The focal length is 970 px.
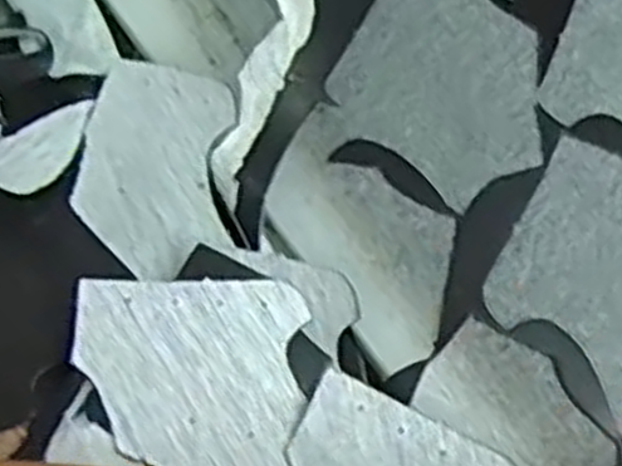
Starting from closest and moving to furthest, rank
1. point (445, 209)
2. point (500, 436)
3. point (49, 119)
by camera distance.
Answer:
1. point (500, 436)
2. point (445, 209)
3. point (49, 119)

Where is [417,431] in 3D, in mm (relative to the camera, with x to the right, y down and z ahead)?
(45, 84, 404)

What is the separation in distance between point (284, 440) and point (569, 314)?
5.45 inches

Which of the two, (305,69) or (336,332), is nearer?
(336,332)

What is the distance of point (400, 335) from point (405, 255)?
4.2cm

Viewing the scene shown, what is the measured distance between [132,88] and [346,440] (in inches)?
8.71

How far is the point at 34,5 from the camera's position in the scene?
22.06 inches

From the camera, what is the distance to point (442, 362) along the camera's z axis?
419mm

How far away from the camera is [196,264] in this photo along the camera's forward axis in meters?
0.46

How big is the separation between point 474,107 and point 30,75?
0.24 m

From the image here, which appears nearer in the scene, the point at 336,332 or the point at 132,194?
the point at 336,332

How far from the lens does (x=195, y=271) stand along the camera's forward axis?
1.497 feet

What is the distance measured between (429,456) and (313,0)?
24.4 cm

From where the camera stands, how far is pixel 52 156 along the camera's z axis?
0.52 metres

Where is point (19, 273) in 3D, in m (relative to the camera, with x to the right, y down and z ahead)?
(-0.139, 0.020, 0.490)

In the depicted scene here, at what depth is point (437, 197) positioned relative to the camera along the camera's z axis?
0.46m

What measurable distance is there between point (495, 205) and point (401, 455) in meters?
0.13

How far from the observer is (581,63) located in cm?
47.8

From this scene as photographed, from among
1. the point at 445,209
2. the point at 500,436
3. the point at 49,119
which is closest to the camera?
the point at 500,436

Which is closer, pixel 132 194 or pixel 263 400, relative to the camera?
pixel 263 400

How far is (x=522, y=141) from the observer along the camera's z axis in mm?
464

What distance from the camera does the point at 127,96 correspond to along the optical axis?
52.3 centimetres

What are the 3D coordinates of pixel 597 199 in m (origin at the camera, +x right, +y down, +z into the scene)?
(0.135, -0.016, 0.446)
